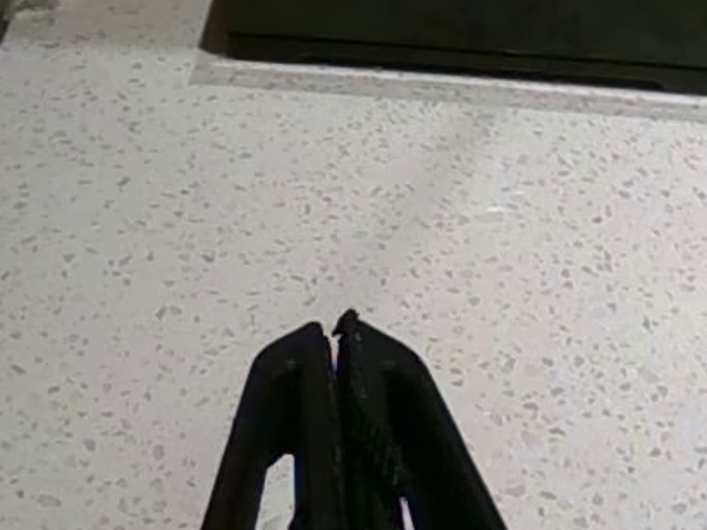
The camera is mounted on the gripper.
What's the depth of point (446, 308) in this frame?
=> I'd estimate 38.9 centimetres.
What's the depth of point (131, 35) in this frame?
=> I'd estimate 50.2 centimetres.
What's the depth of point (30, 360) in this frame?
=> I'd estimate 35.9 centimetres.
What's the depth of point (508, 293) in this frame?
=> I'd estimate 39.7 centimetres.
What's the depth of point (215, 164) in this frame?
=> I'd estimate 44.0 centimetres.
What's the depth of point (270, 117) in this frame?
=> I'd estimate 46.5 centimetres.
